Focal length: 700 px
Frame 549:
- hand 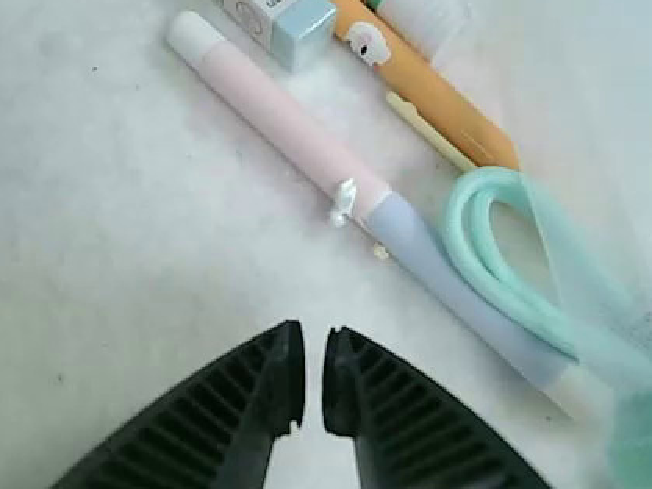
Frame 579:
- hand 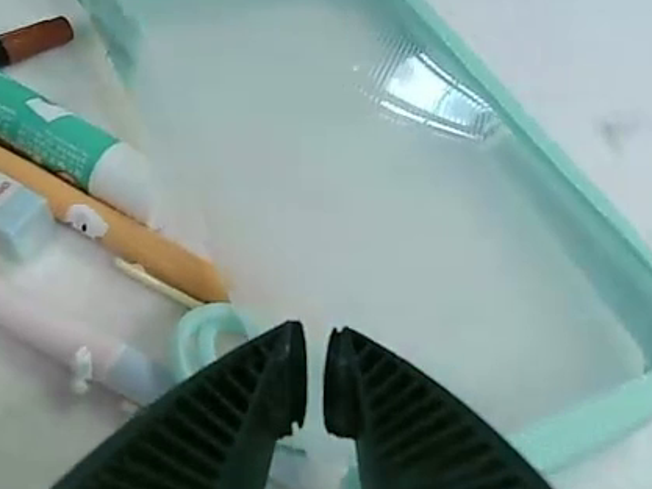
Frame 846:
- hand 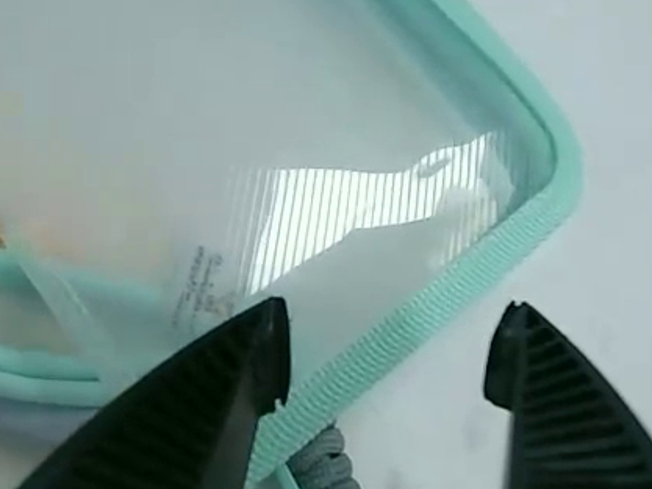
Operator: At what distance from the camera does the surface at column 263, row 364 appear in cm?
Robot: Close to 12.2 centimeters.
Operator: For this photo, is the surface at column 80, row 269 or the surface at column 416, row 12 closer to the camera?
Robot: It looks like the surface at column 80, row 269 is nearer.
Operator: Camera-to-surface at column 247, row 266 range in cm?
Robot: Approximately 18.2 centimeters.
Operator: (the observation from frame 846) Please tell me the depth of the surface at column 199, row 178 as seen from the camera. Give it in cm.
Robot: It's roughly 18.8 centimeters from the lens.
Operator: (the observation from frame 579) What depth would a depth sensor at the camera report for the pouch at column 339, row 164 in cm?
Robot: It's roughly 24.7 centimeters from the lens.
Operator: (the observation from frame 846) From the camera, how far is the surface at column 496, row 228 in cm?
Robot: Approximately 19.4 centimeters.
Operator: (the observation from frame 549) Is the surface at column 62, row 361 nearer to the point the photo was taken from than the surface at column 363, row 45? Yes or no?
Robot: yes
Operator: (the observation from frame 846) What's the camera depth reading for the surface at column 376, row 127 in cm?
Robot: 20.1 centimeters.
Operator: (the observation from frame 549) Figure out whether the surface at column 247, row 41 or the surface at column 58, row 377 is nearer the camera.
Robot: The surface at column 58, row 377.
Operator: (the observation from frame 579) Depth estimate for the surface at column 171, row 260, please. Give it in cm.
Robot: I'd estimate 20.7 centimeters.
